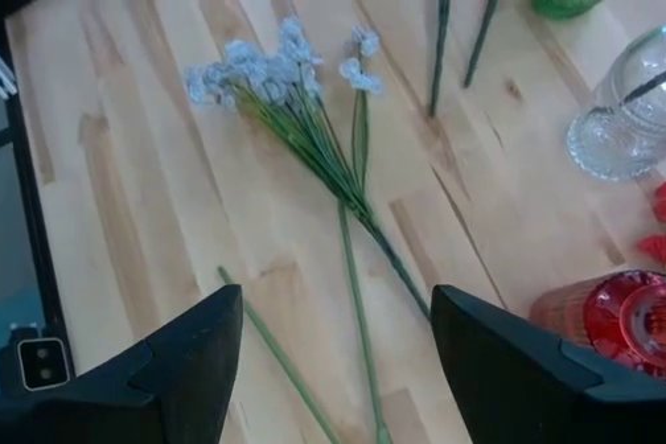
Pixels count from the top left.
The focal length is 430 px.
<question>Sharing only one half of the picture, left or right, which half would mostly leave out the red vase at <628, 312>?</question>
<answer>left</answer>
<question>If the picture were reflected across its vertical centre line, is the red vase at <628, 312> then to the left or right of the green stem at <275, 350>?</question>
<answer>left</answer>
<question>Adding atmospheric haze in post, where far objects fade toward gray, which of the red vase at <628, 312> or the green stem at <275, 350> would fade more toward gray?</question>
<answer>the green stem</answer>
